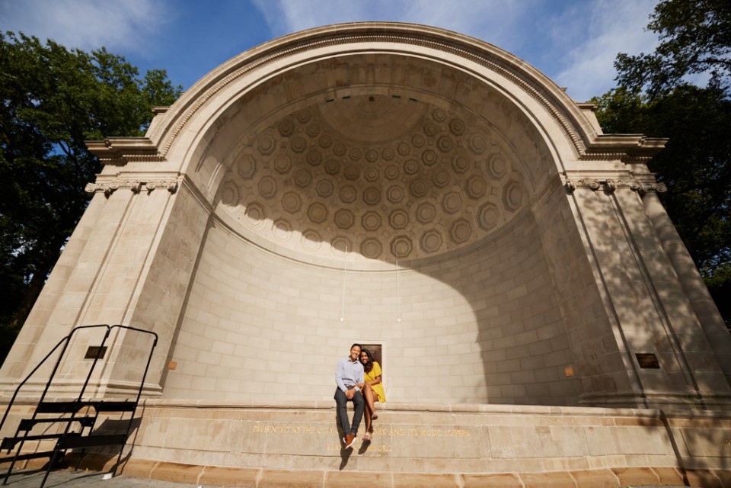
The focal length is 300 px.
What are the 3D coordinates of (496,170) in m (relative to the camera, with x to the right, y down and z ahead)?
(5.46, -3.06, 12.60)

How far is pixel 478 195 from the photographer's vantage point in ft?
43.9

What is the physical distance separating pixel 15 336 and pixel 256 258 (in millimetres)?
11021

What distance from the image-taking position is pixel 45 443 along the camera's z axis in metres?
6.23

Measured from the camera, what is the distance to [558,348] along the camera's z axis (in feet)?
30.4

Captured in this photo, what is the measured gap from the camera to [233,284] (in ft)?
38.7

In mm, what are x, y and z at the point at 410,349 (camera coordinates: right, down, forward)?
(1913, 4528, 13008)

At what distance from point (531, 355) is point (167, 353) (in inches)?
447

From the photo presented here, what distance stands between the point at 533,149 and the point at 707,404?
7.95m

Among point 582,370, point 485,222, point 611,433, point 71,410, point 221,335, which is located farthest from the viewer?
point 485,222

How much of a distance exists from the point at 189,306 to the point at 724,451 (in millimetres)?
13354

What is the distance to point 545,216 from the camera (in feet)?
32.4

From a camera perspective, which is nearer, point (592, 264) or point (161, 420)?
point (161, 420)

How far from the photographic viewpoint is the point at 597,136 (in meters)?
9.23

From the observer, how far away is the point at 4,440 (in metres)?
4.04

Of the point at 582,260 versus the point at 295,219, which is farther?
the point at 295,219

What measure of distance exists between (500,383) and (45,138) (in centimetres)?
2299

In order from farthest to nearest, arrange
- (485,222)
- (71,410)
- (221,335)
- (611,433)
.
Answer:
(485,222) → (221,335) → (611,433) → (71,410)

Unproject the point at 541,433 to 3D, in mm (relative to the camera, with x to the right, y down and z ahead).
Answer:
(3096, 3323, 5320)

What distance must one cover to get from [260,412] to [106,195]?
8773 millimetres

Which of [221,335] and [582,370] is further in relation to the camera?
[221,335]

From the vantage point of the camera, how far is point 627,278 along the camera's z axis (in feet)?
25.2

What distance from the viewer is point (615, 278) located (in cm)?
769
